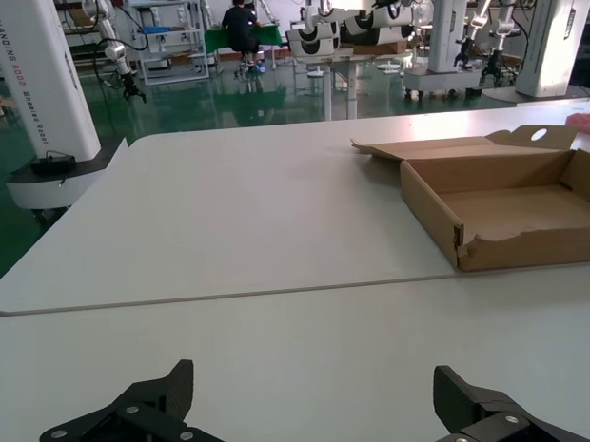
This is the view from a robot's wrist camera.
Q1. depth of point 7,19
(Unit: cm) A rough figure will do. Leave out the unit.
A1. 160

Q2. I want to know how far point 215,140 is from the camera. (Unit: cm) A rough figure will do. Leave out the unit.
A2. 81

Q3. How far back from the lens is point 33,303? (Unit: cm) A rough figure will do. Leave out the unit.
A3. 38

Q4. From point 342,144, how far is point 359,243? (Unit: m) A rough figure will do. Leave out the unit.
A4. 0.35

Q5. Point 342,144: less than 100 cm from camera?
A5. yes

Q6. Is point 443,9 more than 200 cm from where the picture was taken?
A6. yes

